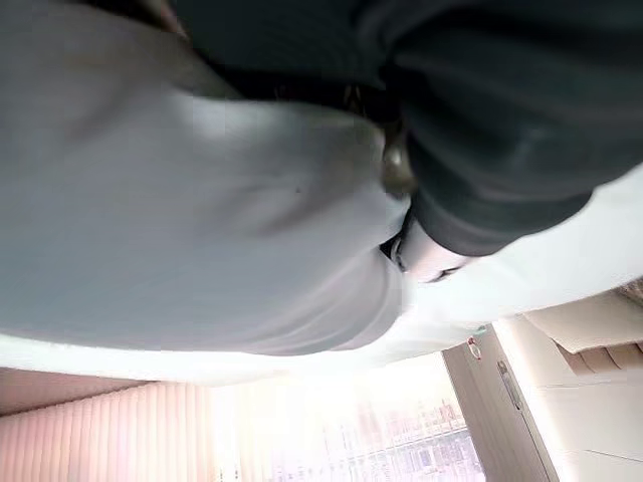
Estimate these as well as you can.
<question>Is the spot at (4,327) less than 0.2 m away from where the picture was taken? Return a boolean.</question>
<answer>True</answer>
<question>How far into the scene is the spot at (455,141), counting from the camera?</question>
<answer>77 mm</answer>
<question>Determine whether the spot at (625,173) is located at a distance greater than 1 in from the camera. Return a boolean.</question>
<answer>True</answer>
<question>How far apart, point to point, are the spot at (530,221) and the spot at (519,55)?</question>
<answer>53 mm</answer>
